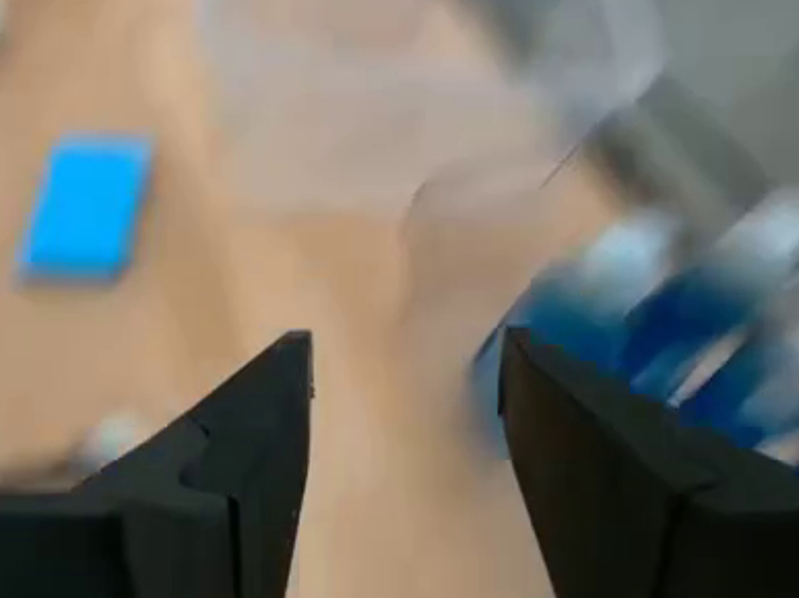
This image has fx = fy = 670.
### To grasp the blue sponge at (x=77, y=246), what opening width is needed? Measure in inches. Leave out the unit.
2.6

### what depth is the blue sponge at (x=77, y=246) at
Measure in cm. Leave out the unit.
41.8

